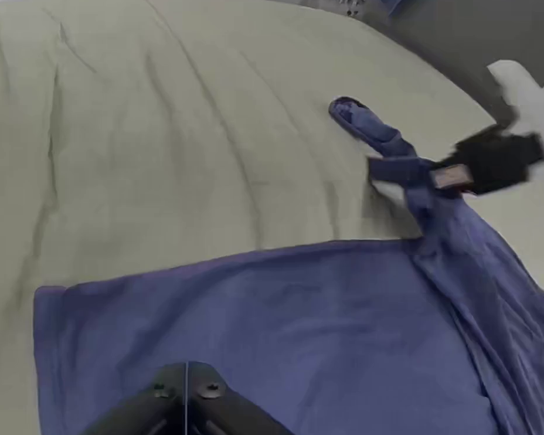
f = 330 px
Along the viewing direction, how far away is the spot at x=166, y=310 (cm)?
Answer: about 22.2 cm
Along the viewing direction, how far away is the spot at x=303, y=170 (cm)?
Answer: about 38.6 cm
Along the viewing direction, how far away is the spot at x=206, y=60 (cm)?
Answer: about 52.5 cm
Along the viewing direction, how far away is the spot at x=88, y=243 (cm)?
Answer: about 23.8 cm
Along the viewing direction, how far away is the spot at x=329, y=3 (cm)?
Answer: about 480.1 cm
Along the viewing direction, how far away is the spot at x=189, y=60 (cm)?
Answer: about 51.1 cm
